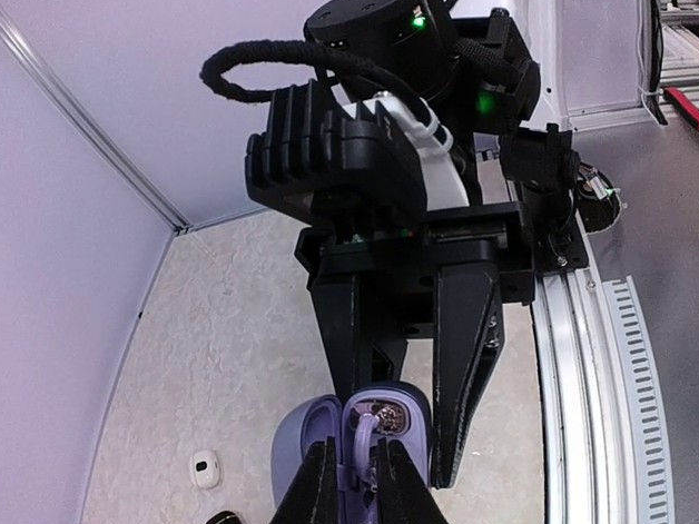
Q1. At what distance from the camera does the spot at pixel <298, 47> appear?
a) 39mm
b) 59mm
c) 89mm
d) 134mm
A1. c)

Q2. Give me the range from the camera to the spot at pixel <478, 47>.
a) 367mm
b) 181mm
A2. b)

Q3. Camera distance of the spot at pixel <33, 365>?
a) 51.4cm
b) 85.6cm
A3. a)

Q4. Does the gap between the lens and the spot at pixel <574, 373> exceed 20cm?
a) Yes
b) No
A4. a)

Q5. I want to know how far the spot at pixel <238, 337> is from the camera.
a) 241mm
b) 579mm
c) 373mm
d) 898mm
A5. b)

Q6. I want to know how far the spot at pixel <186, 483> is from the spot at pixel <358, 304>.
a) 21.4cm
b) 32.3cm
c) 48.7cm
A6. c)

